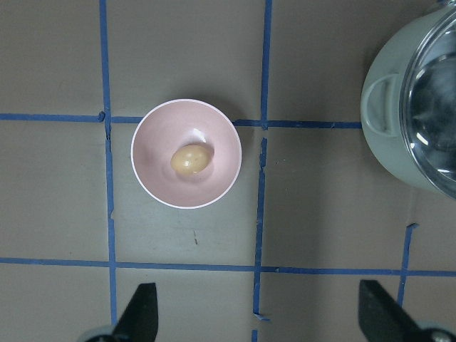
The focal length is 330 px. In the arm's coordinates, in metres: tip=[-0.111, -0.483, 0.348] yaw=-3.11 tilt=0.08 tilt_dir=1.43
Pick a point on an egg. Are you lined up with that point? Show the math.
Egg: pixel (192, 159)
Where the gripper would land: (241, 166)
Gap right in the picture ~ -0.070 m
Gap up in the picture ~ 0.017 m
Picture right, in the arm's axes = (cos(yaw), sin(yaw)) = (cos(-3.11), sin(-3.11)) = (-1.000, -0.032)
Picture up, in the arm's axes = (-sin(yaw), cos(yaw)) = (0.032, -1.000)
Move = gap right * picture right + gap up * picture up = -0.070 * (-1.000, -0.032) + 0.017 * (0.032, -1.000) = (0.071, -0.015) m
Target = tip + move = (-0.111, -0.483) + (0.071, -0.015) = (-0.040, -0.498) m
Distance to move = sqrt(0.071**2 + (-0.015)**2) = 0.073 m
Lined up (within 0.02 m)? 0.073 >= 0.02, so no
